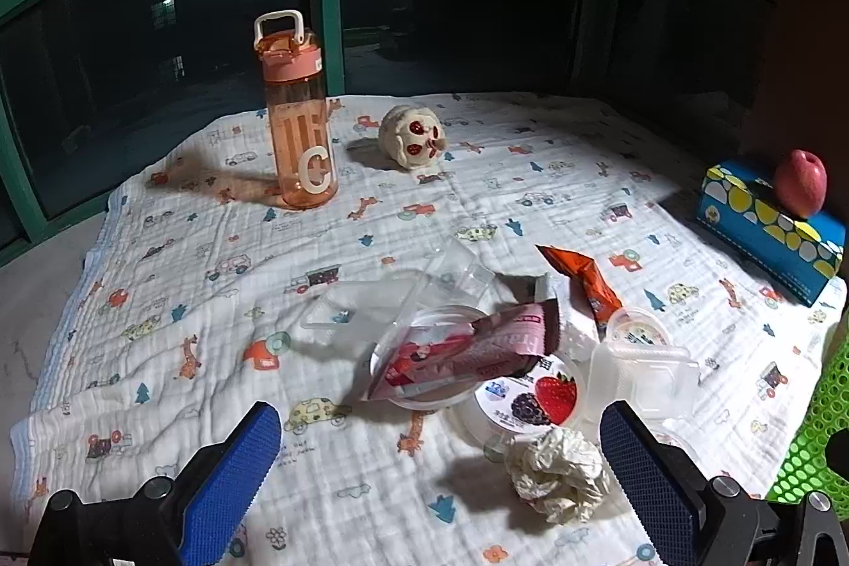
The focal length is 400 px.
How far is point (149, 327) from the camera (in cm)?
31.3
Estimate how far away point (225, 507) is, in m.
0.073
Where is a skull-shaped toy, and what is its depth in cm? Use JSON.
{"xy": [412, 138], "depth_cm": 48.3}
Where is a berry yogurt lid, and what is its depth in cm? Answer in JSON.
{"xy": [531, 397], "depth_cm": 26.1}
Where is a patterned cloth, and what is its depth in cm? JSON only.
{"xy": [374, 564], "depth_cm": 19.2}
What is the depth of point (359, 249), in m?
0.400
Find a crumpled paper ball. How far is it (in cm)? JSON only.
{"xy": [557, 474], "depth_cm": 19.6}
